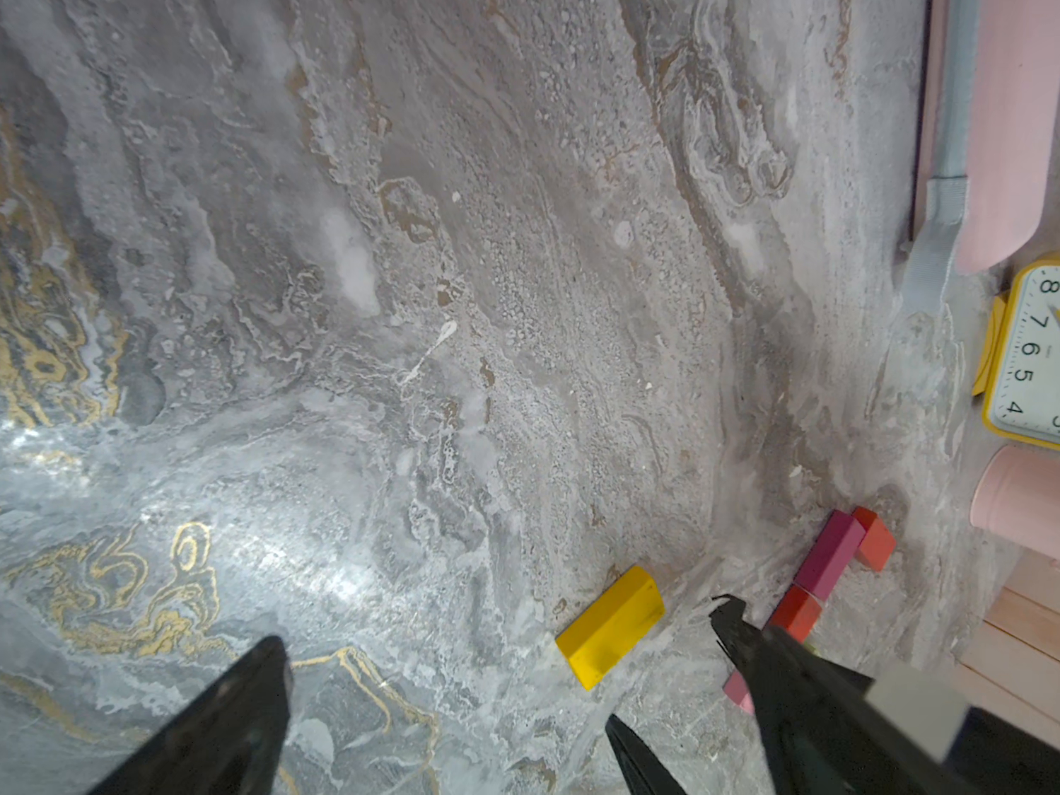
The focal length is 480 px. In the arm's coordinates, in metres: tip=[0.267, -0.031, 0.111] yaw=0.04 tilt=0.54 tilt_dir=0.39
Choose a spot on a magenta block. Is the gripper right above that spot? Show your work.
Magenta block: at (829, 554)
Going straight down, the gripper lands at: (392, 455)
Gap right in the image ≈ 0.303 m
Gap up in the image ≈ -0.138 m
Image right, in the arm's axes = (cos(yaw), sin(yaw)) = (cos(0.04), sin(0.04)) = (0.999, 0.040)
Image up, in the arm's axes = (-sin(yaw), cos(yaw)) = (-0.040, 0.999)
Move = gap right × image right + gap up × image up = 0.303 × (0.999, 0.040) + (-0.138) × (-0.040, 0.999) = (0.308, -0.126) m
Target = tip + move = (0.267, -0.031) + (0.308, -0.126) = (0.575, -0.157) m
Length of the move = √(0.308² + (-0.126)²) = 0.333 m
Lined up (within 0.02 m)? 0.333 ≥ 0.02, so no
